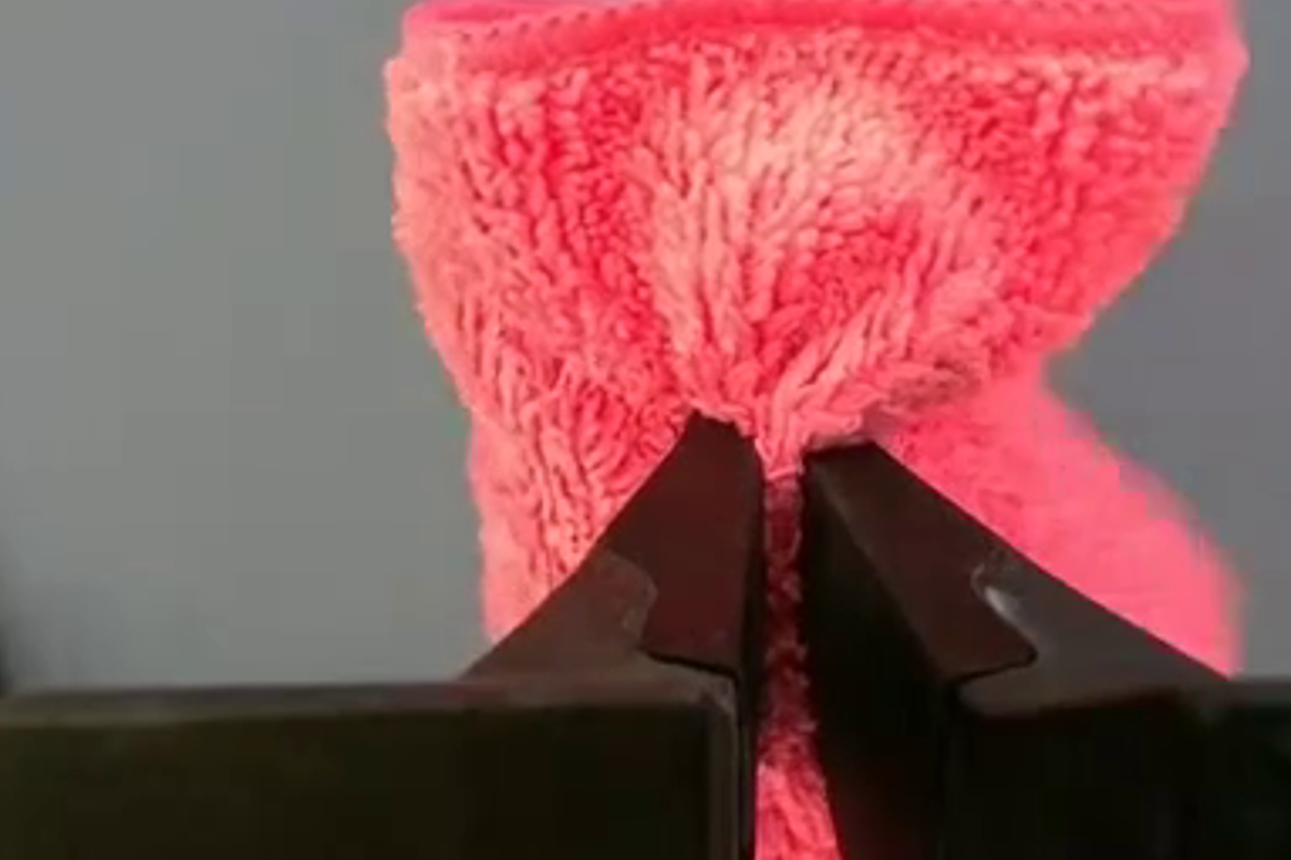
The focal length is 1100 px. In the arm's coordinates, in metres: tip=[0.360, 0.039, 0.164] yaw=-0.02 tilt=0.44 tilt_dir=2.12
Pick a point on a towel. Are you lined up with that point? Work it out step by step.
Towel: pixel (783, 197)
Spot straight below the gripper: (877, 364)
Offset right in the picture ≈ 0.003 m
Offset up in the picture ≈ 0.026 m
Picture right, in the arm's axes = (cos(yaw), sin(yaw)) = (cos(-0.02), sin(-0.02)) = (1.000, -0.020)
Picture up, in the arm's axes = (-sin(yaw), cos(yaw)) = (0.020, 1.000)
Move = offset right · picture right + offset up · picture up = 0.003 · (1.000, -0.020) + 0.026 · (0.020, 1.000) = (0.004, 0.026) m
Target = tip + move = (0.360, 0.039) + (0.004, 0.026) = (0.364, 0.065) m
Length of the move = √(0.004² + 0.026²) = 0.026 m
Lined up (within 0.02 m)? 0.026 ≥ 0.02, so no
